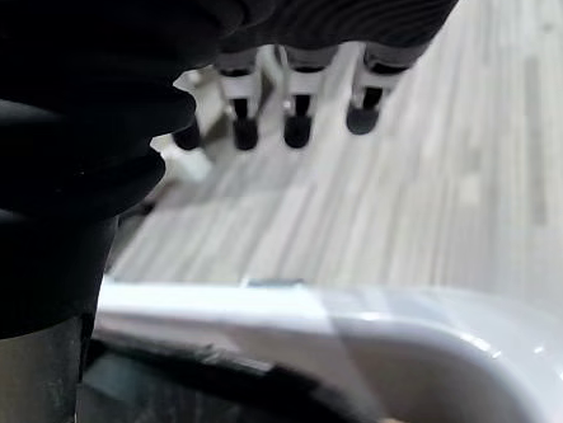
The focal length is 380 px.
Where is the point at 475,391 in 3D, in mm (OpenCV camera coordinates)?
(56, 52, 121)

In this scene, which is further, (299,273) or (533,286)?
(299,273)

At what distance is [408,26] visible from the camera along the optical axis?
83 millimetres

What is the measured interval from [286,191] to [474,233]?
0.525 metres

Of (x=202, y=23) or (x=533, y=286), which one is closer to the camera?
(x=202, y=23)

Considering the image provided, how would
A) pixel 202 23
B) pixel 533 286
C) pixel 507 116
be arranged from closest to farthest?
pixel 202 23
pixel 533 286
pixel 507 116

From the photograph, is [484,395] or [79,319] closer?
[79,319]

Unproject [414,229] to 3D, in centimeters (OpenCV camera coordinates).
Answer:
(26.1, 3.4, 78.8)

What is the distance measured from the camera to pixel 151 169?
0.239ft

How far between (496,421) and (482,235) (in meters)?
0.652

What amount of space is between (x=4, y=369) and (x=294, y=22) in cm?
8.8

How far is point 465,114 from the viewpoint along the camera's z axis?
915 mm

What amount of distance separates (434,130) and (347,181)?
0.230 meters

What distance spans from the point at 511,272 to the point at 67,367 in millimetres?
685

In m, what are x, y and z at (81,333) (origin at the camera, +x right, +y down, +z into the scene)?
(-0.041, 0.025, 0.078)

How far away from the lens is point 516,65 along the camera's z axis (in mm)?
932

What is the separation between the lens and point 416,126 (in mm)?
985

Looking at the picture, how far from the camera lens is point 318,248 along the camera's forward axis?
89.8cm

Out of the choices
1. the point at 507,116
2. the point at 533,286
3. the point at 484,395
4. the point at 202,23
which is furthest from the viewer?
the point at 507,116

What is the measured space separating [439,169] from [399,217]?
5.51 inches

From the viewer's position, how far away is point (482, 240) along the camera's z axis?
0.694m

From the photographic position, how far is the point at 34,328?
6.6 centimetres

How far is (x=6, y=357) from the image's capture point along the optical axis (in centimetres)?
6.5
